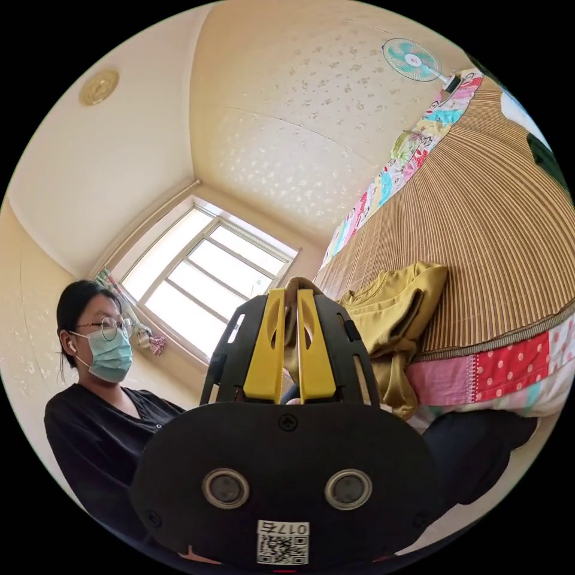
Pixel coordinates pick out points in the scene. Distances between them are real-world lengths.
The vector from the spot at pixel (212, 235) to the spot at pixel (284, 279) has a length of 1.4 meters.
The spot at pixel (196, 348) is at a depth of 1.9 meters.
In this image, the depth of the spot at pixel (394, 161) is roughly 0.9 meters.
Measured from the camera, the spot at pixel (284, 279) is 2.2 meters away.
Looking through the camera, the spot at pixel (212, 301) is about 2.1 meters away.
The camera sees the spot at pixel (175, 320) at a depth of 1.9 meters.
